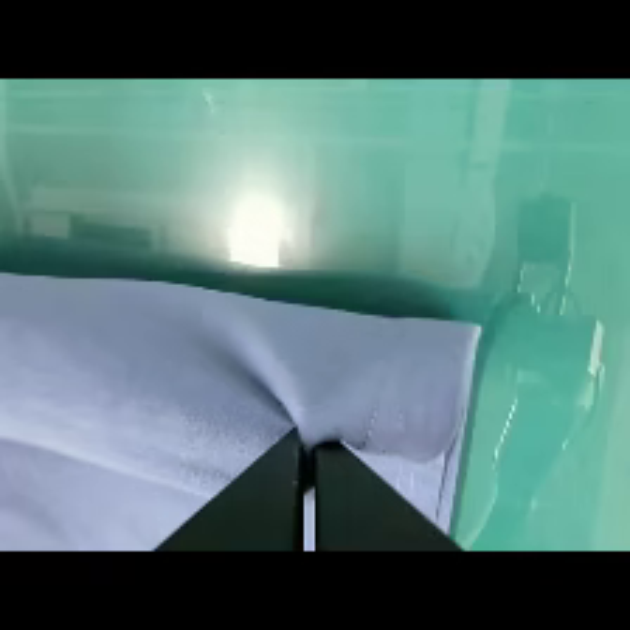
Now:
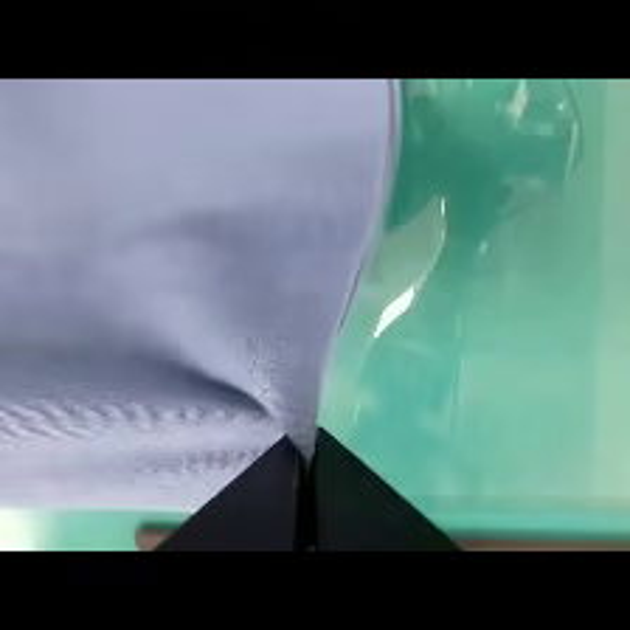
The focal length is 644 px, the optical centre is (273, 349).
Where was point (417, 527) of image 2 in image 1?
on the gripper
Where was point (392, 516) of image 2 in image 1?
on the gripper
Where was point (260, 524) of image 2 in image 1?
on the gripper
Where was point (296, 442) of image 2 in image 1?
on the gripper
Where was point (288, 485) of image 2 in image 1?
on the gripper
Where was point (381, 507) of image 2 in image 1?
on the gripper
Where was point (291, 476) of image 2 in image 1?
on the gripper
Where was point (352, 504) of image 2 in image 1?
on the gripper
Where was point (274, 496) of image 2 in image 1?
on the gripper
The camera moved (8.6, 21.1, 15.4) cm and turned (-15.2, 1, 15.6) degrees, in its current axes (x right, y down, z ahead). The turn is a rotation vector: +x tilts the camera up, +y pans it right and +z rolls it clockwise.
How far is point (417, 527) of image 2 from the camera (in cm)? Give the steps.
Match in image 1: it moves with the camera, so can't triangulate
Estimated depth ≈ 11.1 cm
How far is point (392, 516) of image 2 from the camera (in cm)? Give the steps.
Match in image 1: it moves with the camera, so can't triangulate
Estimated depth ≈ 11.5 cm
